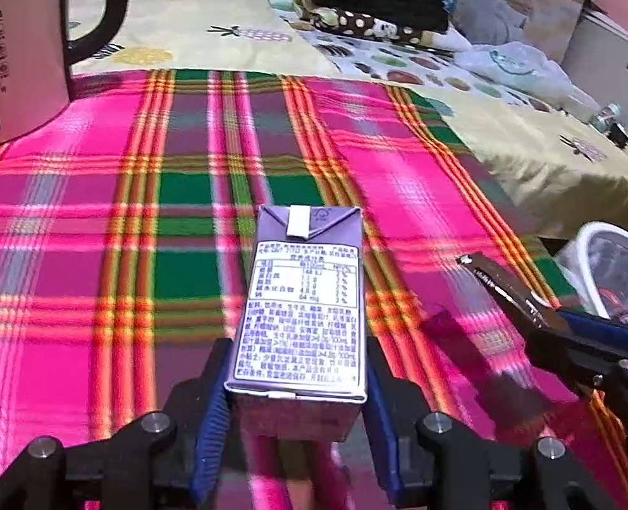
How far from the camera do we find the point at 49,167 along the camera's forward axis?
23.3cm

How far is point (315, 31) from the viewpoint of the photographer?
0.906 metres

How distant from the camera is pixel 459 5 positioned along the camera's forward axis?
122.0 cm

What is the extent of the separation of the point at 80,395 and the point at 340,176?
9.06 inches

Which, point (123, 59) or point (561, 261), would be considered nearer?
point (561, 261)

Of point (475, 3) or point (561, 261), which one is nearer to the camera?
point (561, 261)

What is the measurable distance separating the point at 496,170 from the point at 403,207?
437mm

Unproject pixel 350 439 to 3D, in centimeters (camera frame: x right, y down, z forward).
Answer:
(1.7, 8.2, 15.9)

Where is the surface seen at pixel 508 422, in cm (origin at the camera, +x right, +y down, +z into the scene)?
(10.4, 8.9, 17.6)

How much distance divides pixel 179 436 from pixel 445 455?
0.181 ft

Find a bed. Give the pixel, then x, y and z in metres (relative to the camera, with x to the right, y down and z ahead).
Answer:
(200, 21), at (-0.273, -0.573, 0.804)

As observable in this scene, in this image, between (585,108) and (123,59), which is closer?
(123,59)

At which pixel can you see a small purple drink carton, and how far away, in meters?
[304, 312], 0.105 meters

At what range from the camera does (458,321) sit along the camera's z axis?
8.55 inches

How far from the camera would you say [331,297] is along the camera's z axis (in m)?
0.109

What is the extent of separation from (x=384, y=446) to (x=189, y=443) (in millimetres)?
42

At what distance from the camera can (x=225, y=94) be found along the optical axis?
353 millimetres

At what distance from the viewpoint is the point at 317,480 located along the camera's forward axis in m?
0.143

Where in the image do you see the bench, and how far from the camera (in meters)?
(48, 287), 0.172 meters

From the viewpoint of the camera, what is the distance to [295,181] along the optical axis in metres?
0.277
